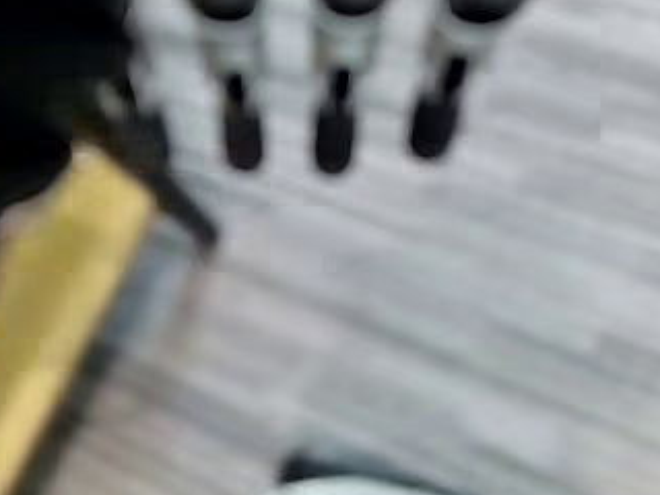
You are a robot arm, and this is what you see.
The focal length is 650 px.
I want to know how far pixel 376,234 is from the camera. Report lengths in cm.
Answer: Its depth is about 68.4 centimetres.
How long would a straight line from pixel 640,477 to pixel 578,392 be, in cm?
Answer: ~8.7 centimetres
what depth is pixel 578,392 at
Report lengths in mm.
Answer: 614 millimetres, roughly.
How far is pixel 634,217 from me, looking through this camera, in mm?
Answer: 658 millimetres.
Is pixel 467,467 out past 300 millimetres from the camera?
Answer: yep
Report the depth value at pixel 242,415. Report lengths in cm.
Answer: The depth is 64.2 centimetres.
